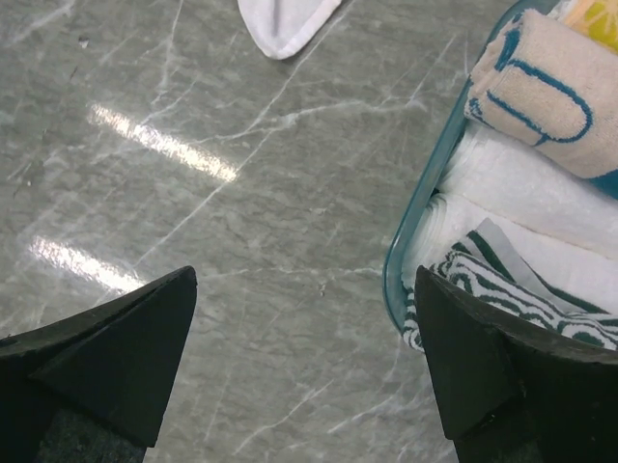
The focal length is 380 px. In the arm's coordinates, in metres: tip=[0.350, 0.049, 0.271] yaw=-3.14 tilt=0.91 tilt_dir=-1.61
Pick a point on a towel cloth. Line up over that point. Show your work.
Towel cloth: pixel (575, 272)
Spot straight below the gripper: (301, 255)
Offset right in the image ≈ 0.253 m
Offset up in the image ≈ -0.014 m
Image right, in the arm's axes = (cos(yaw), sin(yaw)) = (cos(-3.14), sin(-3.14)) = (-1.000, -0.002)
Image up, in the arm's axes = (-sin(yaw), cos(yaw)) = (0.002, -1.000)
Move = offset right * image right + offset up * image up = 0.253 * (-1.000, -0.002) + (-0.014) * (0.002, -1.000) = (-0.253, 0.013) m
Goal = tip + move = (0.350, 0.049) + (-0.253, 0.013) = (0.097, 0.062) m
Length of the move = sqrt((-0.253)^2 + 0.013^2) = 0.253 m
Lined up to begin with (within 0.02 m)? 0.253 >= 0.02, so no
